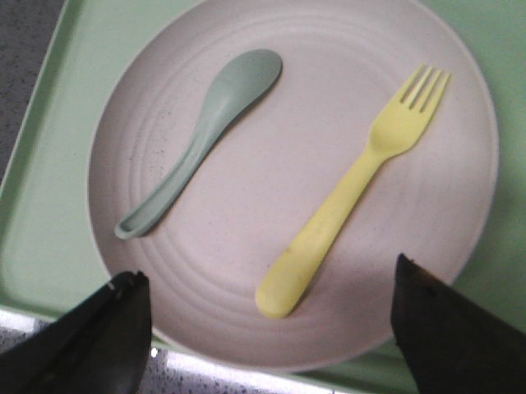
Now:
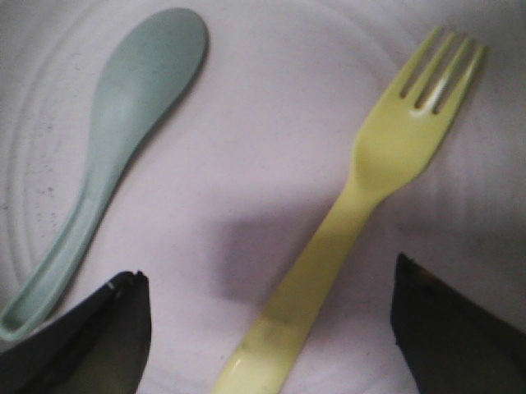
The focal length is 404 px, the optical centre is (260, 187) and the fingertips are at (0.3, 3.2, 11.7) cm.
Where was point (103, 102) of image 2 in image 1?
[212, 96]
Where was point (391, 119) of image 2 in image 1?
[394, 114]
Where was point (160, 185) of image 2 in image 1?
[240, 150]
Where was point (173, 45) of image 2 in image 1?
[261, 66]
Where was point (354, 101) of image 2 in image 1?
[371, 105]
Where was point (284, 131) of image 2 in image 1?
[326, 121]
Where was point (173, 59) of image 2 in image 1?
[260, 74]
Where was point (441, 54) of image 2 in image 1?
[424, 79]
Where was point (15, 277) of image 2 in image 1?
[128, 204]
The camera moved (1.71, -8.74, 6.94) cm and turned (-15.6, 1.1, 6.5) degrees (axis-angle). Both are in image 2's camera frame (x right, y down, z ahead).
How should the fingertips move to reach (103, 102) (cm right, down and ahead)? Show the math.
In image 1: (212, 96)
Lens distortion: small
With the camera's turn undone = (212, 96) rotated by (15.6, -1.1, -6.5) degrees = (181, -23)
Shift in y = -23 - 102 = -125 px
Pixels from centre = -23 - 187 = -210 px
Depth = (focal length * move down - pixels from centre * move ahead) / shift = (404 * (-8.74) - (-210) * 6.94) / (-125) = (-3530.96 - (-1457.4)) / (-125) = -2073.56 / (-125) = 16.6 cm
Right of the camera = (x - centre x) * depth / focal length = (103 - 260) * 16.6 / 404 = -6.5 cm
Down from the camera = (y - centre y) * depth / focal length = (102 - 187) * 16.6 / 404 = -3.5 cm
Offset = (right, down, depth) - fingertips = (-6.5, -3.5, 16.6) - (0.3, 3.2, 11.7) = (-6.8, -6.7, 4.9) cm
Would the fingertips close on that exact spot? no
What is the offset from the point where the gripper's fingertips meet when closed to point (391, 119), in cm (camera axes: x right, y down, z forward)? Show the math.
In image 1: (394, 114)
Lens distortion: small
With the camera's turn undone = (394, 114) rotated by (15.6, -1.1, -6.5) degrees = (382, -24)
Shift in y = -24 - 119 = -143 px
Pixels from centre = -24 - 187 = -211 px
Depth = (focal length * move down - pixels from centre * move ahead) / shift = (404 * (-8.74) - (-211) * 6.94) / (-143) = (-3530.96 - (-1464.34)) / (-143) = -2066.62 / (-143) = 14.5 cm
Right of the camera = (x - centre x) * depth / focal length = (391 - 260) * 14.5 / 404 = 4.7 cm
Down from the camera = (y - centre y) * depth / focal length = (119 - 187) * 14.5 / 404 = -2.4 cm
Offset = (right, down, depth) - fingertips = (4.7, -2.4, 14.5) - (0.3, 3.2, 11.7) = (4.4, -5.6, 2.8) cm
Would the fingertips close on that exact spot? no
